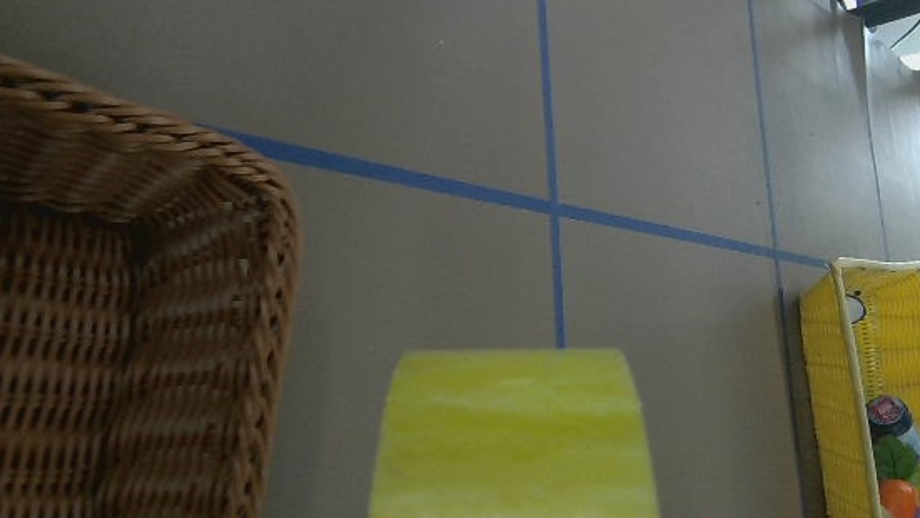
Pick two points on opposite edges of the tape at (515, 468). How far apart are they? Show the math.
True size ≈ 4.3 cm
Edge pixels: (378, 461), (650, 461)
Size in the image = 650 - 378 = 272 px
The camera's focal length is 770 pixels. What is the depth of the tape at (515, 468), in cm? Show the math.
Depth = focal length × true size / size in the image = 770 × 4.3 / 272 = 12.2 cm
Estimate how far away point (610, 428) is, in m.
0.127
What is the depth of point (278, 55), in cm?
41.0
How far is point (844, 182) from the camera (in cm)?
103.5
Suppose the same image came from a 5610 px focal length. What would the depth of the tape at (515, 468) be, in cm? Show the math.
Depth = focal length × true size / size in the image = 5610 × 4.3 / 272 = 88.7 cm
